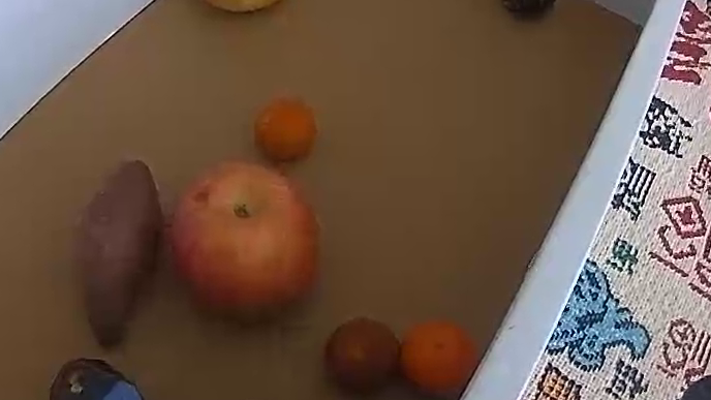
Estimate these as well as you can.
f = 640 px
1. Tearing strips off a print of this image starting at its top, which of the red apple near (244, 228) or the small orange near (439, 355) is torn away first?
the red apple
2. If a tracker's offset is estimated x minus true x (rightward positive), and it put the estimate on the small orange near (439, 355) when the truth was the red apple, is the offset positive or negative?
positive
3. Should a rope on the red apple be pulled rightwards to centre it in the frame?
yes
